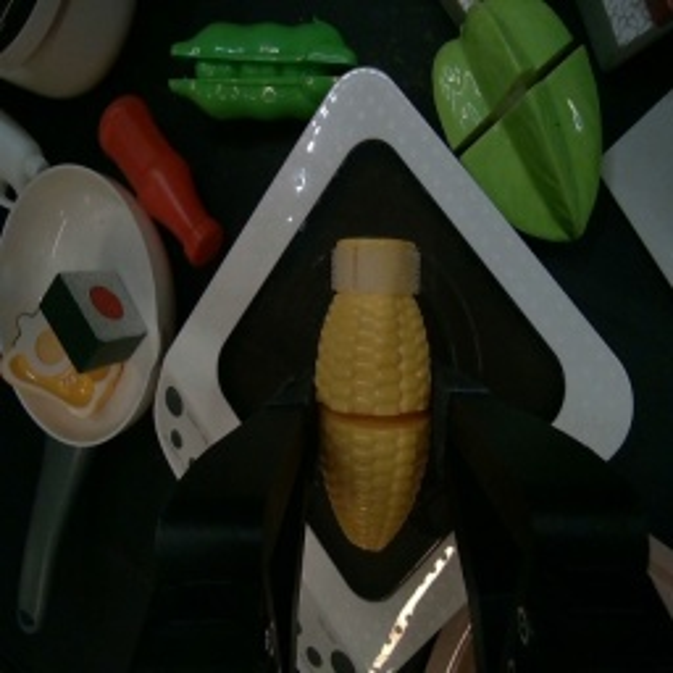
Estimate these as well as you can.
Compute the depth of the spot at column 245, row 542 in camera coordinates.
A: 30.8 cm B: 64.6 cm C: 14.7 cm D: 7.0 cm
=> D
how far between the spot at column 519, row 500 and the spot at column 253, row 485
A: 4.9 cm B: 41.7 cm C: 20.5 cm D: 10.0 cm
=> A
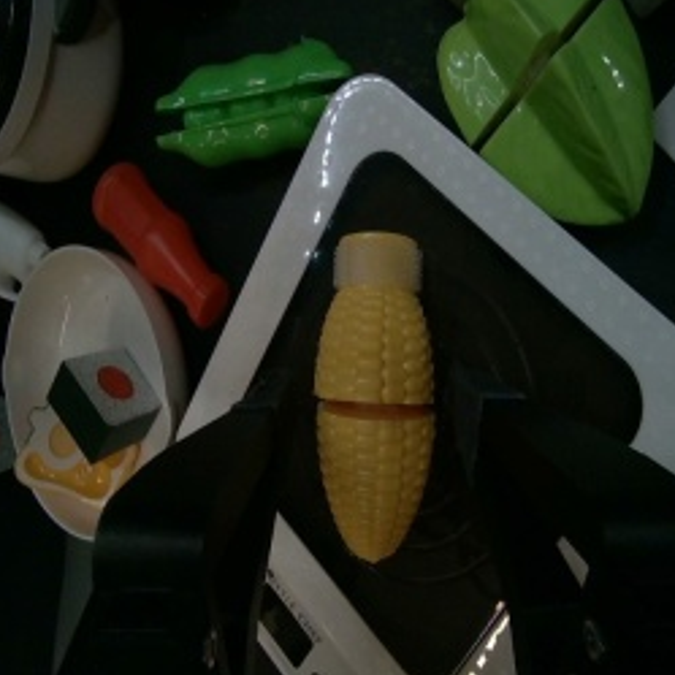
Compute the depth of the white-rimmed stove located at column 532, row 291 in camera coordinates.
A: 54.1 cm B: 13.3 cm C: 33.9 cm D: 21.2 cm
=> B
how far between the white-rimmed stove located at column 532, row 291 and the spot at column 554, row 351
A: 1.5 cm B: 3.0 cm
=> A
